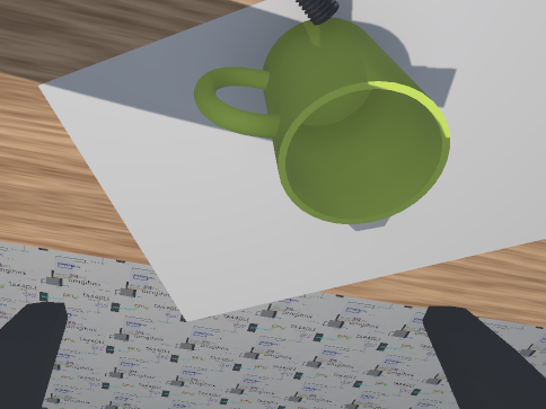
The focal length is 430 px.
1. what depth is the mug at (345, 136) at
24.2 cm
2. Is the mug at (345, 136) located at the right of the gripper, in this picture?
yes
